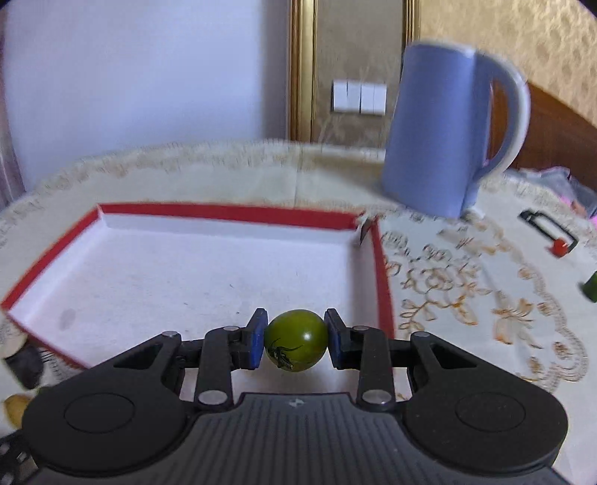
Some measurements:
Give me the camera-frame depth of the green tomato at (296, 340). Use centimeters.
12.2 cm
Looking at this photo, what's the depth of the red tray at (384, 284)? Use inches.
7.3 in
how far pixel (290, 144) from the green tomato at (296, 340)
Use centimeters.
51.6 cm
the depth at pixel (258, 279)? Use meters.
0.229 m
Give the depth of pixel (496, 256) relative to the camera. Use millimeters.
261 mm
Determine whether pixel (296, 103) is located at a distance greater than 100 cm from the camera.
No
